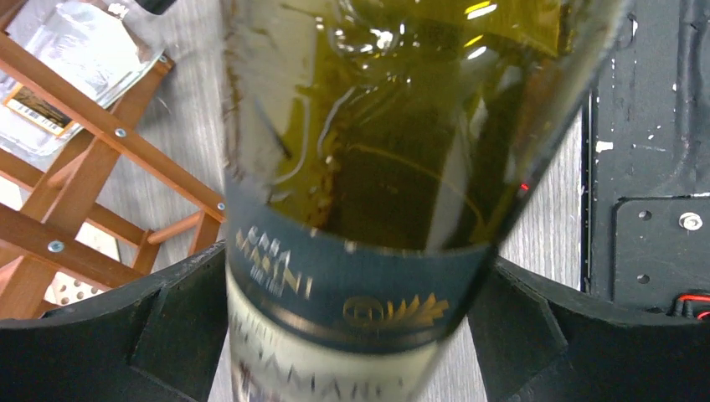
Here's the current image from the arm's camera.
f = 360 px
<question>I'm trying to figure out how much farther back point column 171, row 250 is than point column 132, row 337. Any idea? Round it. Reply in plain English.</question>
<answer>My estimate is 0.33 meters.</answer>
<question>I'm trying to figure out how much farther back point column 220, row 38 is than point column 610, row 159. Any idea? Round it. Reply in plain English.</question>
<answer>My estimate is 0.10 meters.</answer>
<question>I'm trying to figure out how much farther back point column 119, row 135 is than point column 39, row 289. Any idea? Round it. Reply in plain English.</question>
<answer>My estimate is 0.07 meters.</answer>
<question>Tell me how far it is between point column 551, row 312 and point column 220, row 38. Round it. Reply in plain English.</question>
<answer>Straight line: 0.35 meters.</answer>
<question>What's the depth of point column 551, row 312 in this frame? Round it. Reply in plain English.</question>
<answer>The camera is 0.08 meters from point column 551, row 312.</answer>
